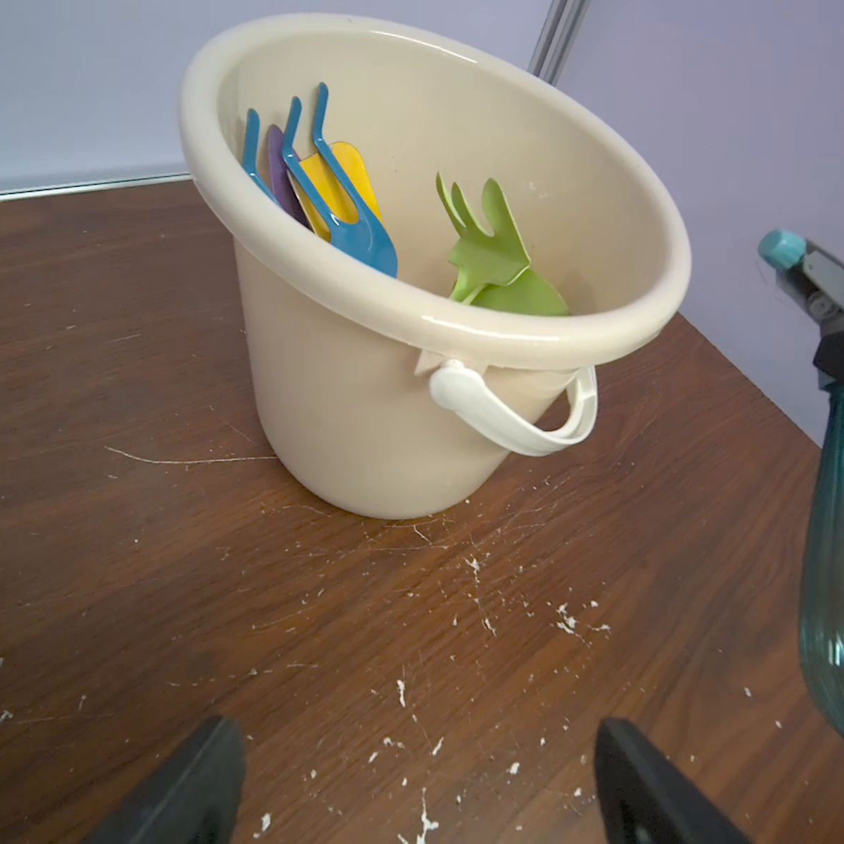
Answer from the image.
how far do my fingers have to go to hit the blue fork at (x=366, y=243), each way
Round it.
Estimate: 2 cm to the left, 7 cm up and 22 cm forward.

